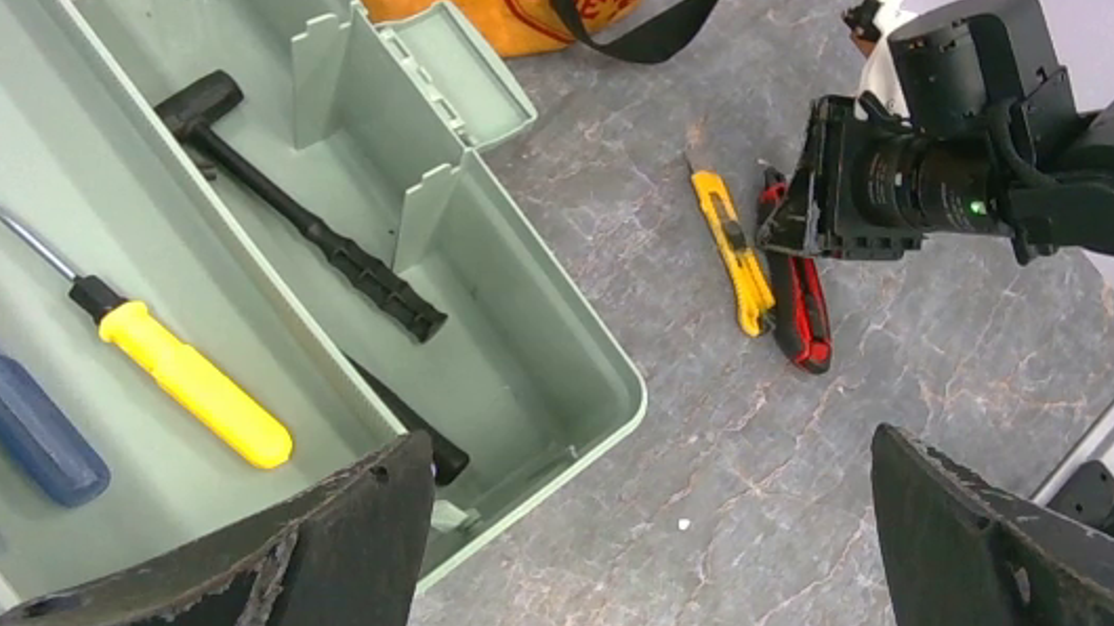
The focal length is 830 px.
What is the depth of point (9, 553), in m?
0.28
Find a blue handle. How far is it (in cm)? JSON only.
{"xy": [30, 433], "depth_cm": 28.3}
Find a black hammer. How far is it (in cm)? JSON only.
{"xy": [345, 255], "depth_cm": 47.7}
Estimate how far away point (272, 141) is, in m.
0.50
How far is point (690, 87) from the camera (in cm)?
63.9
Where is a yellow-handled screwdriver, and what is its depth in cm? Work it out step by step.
Location: (177, 374)
Endpoints: (1, 218), (287, 461)
Size in pixels = √((287 - 1)² + (461 - 218)²) = 375 px
Actual size ≈ 14.5 cm
Distance = focal length × actual size / size in pixels = 830 × 14.5 / 375 = 32.1 cm
